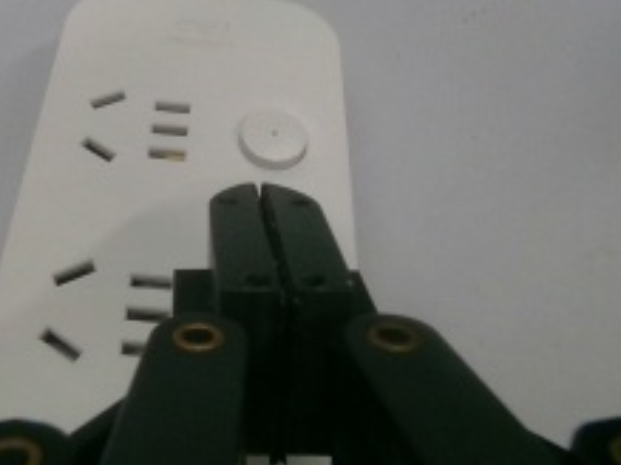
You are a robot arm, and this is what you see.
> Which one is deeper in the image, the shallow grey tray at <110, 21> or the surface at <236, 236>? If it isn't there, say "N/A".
N/A
> Any idea how far the round button at <270, 137> is from the surface at <143, 32>? If it isn't there, say "N/A".
approximately 4.2 centimetres
> Say the depth of the surface at <26, 239>.
approximately 10.9 centimetres
> What's the distance to the surface at <270, 171> from the camera position?
approximately 12.9 centimetres
